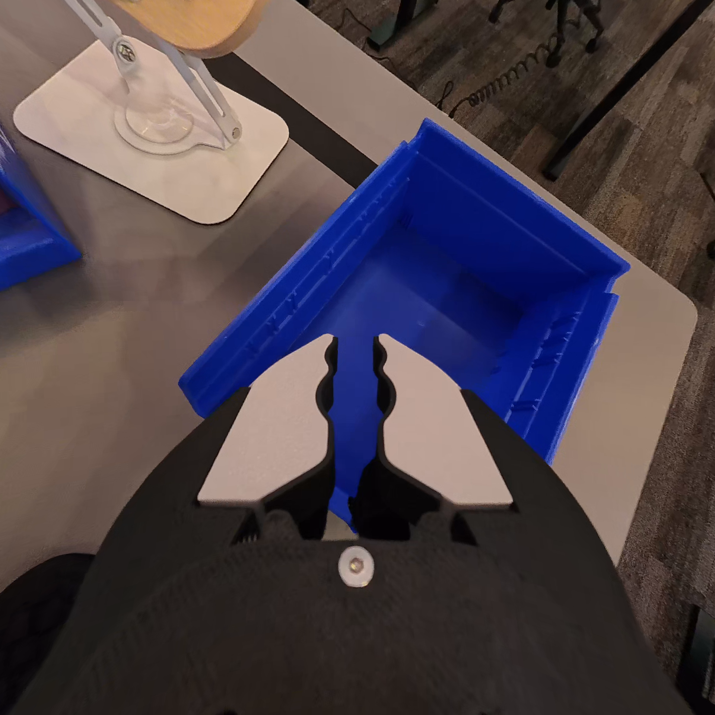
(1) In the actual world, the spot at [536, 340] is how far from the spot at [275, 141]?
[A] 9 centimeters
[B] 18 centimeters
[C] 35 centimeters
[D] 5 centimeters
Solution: C
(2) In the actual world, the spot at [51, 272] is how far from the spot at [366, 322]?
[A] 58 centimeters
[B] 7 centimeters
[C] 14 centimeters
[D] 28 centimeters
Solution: D
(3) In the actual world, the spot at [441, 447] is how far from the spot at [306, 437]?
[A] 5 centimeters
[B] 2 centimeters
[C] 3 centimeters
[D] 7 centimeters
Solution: C
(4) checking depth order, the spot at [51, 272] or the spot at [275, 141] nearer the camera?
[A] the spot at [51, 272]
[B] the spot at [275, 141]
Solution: A
